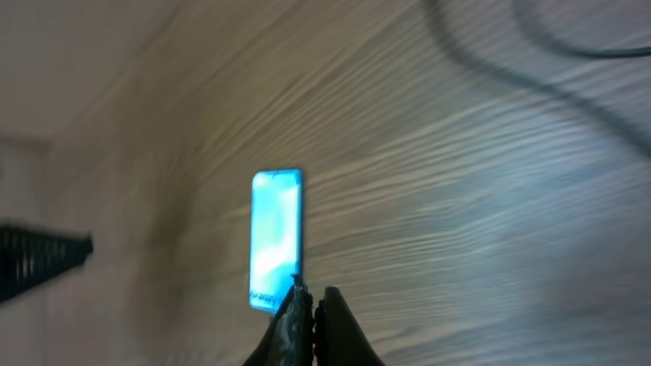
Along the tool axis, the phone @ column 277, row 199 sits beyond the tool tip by 260 millimeters.
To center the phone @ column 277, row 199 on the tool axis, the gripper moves 53 millimeters to the left and 104 millimeters down.
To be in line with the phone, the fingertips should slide 53 millimeters to the left.
